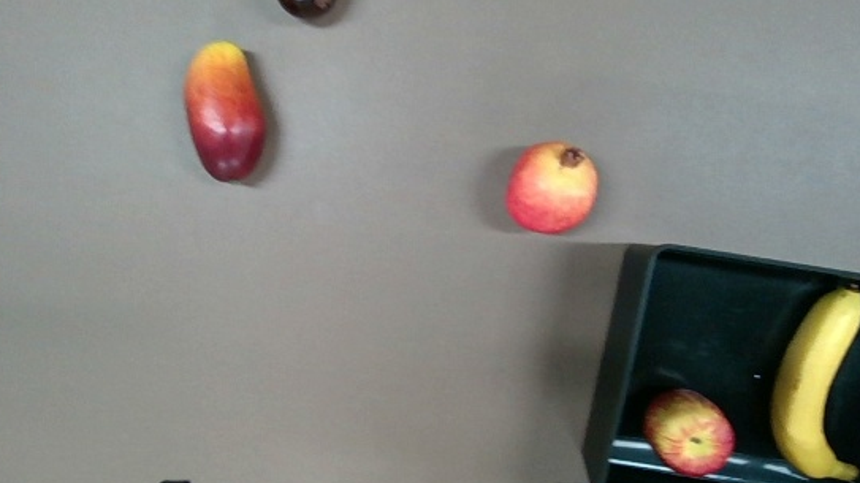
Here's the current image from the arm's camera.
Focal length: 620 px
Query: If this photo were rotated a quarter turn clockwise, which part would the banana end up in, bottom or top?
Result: Bottom.
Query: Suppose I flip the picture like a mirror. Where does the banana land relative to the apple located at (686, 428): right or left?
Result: Left.
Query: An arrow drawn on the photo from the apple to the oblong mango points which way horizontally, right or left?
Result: Left.
